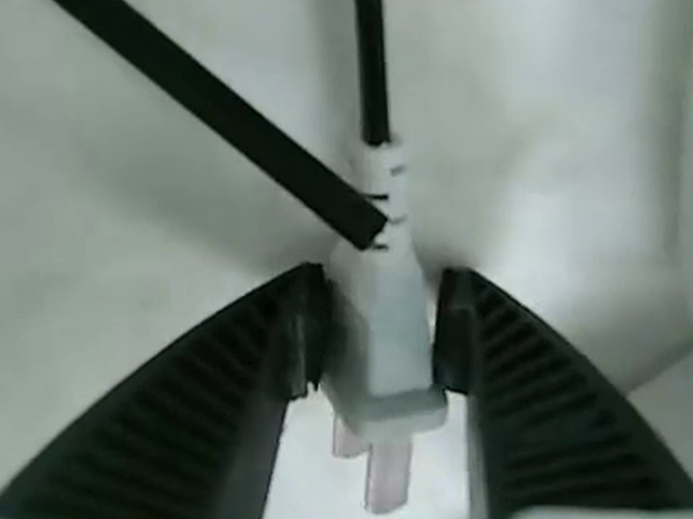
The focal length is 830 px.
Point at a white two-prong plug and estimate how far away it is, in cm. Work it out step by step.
Position in the image: (381, 388)
Endpoints: (331, 337), (428, 321)
Apparent size = sqrt((428 - 331)^2 + (337 - 321)^2) = 98 px
Actual size ≈ 1.5 cm
Depth = focal length * actual size / apparent size = 830 * 1.5 / 98 = 12.7 cm
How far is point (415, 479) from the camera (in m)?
0.159
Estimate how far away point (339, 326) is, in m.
0.125
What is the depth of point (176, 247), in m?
0.131
